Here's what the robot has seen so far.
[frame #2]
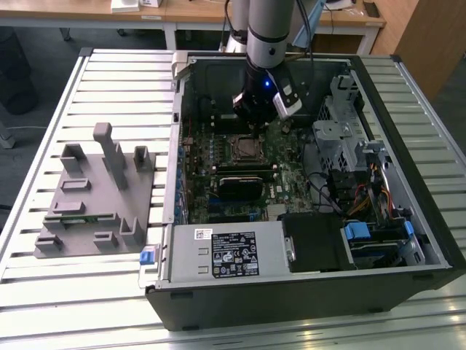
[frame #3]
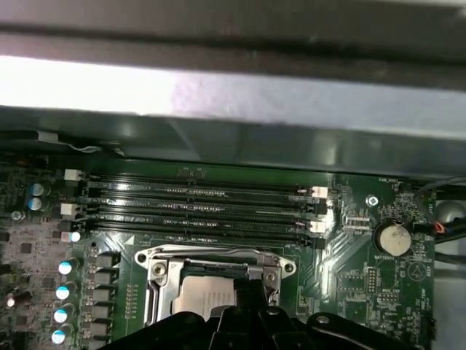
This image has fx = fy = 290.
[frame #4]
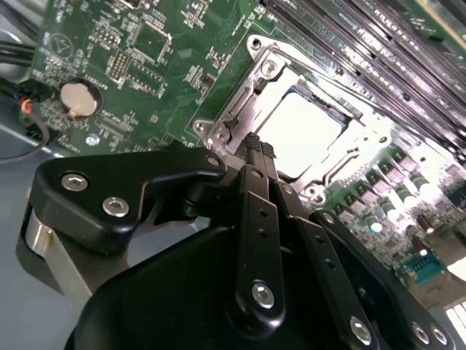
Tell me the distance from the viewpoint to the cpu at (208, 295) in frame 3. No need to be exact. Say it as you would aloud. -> One hundred seventy-five millimetres
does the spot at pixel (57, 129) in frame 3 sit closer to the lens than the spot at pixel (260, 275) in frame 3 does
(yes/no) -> Yes
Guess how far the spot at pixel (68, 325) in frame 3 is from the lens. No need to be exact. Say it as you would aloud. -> One hundred seventy-nine millimetres
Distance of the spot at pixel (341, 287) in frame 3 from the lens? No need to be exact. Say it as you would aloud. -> One hundred eighty-five millimetres
